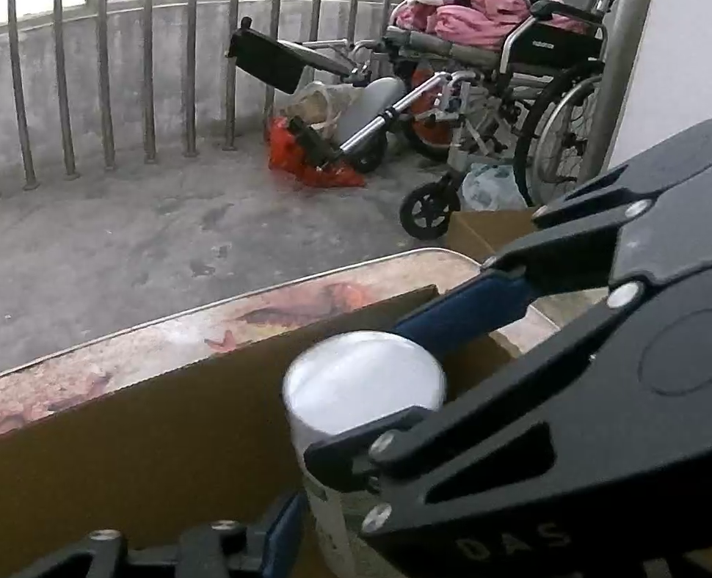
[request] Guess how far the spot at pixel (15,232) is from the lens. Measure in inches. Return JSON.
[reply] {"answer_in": 59.2}
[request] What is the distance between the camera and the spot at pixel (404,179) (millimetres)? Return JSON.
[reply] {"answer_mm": 1883}
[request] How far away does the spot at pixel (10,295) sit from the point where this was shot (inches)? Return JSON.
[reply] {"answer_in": 49.2}
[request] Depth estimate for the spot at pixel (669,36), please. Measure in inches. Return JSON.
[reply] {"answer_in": 40.8}
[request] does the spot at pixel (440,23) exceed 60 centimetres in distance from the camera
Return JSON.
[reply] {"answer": true}
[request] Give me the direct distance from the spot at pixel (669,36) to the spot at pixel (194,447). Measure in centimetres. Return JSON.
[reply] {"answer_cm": 132.0}
